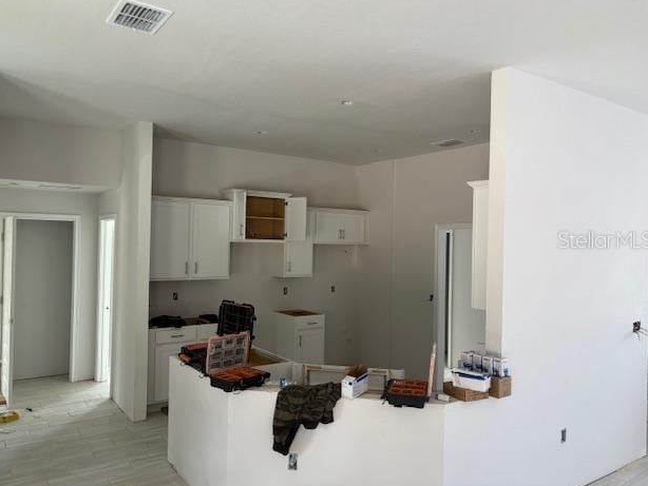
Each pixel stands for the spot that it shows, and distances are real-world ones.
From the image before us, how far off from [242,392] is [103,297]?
370 cm

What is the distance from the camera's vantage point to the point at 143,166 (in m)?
5.03

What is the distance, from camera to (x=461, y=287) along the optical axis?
23.9 ft

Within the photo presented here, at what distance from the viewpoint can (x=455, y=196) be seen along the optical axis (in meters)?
6.03

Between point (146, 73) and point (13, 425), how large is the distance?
3692mm

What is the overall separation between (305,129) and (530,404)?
10.4ft

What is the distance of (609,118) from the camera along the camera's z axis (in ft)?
13.6

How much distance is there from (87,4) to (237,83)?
1.32m

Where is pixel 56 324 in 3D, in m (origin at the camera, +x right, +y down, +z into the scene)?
(-3.42, 1.04, 6.57)

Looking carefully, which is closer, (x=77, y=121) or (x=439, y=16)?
(x=439, y=16)

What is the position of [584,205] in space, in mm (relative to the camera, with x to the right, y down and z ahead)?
(1969, -288, 3925)

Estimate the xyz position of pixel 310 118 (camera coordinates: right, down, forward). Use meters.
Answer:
(-0.12, -1.14, 4.70)

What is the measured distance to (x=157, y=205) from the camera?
5417mm

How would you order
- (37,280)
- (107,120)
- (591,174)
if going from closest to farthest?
1. (591,174)
2. (107,120)
3. (37,280)

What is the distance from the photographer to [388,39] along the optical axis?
9.38 feet

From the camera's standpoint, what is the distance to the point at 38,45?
10.0ft

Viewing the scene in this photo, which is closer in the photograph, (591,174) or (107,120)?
(591,174)

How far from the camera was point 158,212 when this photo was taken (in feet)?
17.8

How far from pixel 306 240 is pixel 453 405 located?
3.80 metres

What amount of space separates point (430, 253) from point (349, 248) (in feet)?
4.78

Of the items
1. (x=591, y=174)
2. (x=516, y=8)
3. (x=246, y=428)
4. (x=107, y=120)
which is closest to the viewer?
(x=516, y=8)

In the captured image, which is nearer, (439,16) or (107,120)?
(439,16)

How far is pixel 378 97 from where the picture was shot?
398cm
